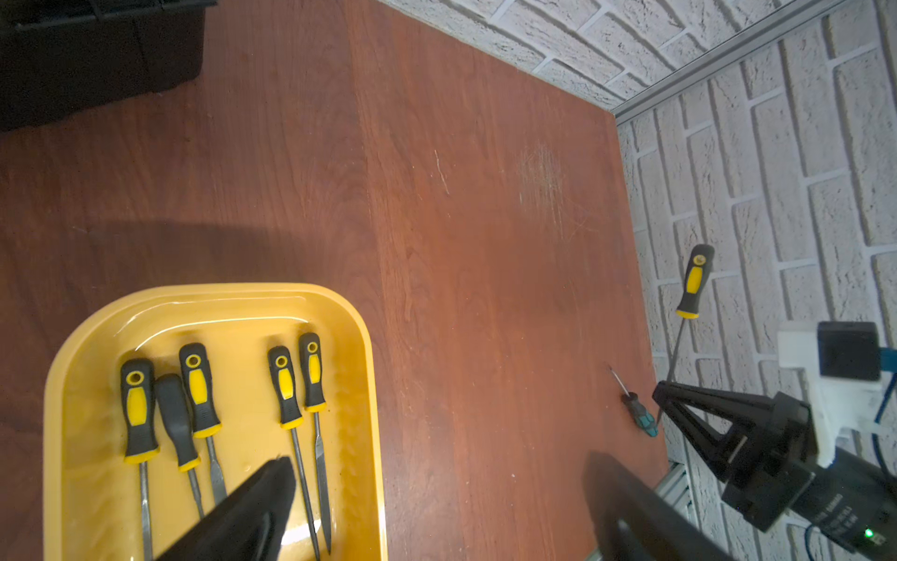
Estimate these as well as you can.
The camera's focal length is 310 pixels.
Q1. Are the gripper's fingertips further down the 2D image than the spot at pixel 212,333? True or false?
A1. True.

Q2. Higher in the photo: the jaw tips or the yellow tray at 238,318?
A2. The yellow tray at 238,318.

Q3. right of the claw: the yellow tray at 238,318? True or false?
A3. False.

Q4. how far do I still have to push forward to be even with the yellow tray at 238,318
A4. Approx. 15.0 cm.

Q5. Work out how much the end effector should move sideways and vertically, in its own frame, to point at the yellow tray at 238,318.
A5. 16.2 cm left, 4.6 cm down.

